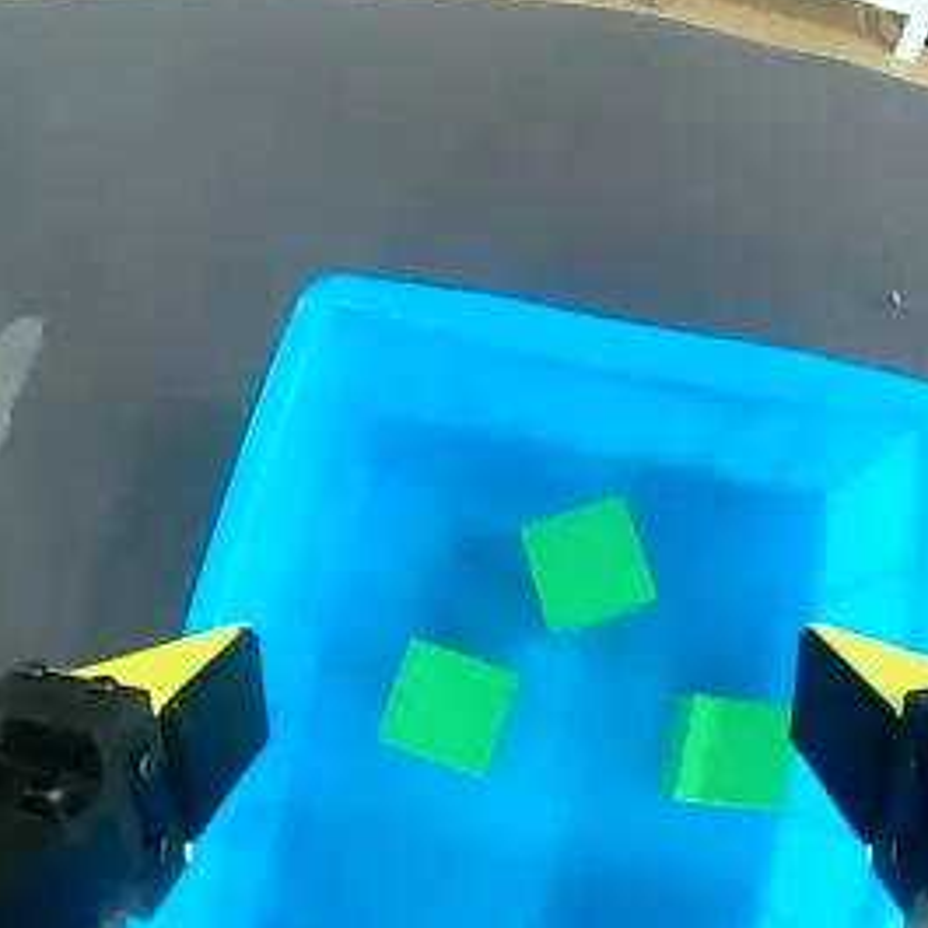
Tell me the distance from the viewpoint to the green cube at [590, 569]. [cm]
approx. 18.6 cm
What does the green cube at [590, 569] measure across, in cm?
approx. 2.8 cm
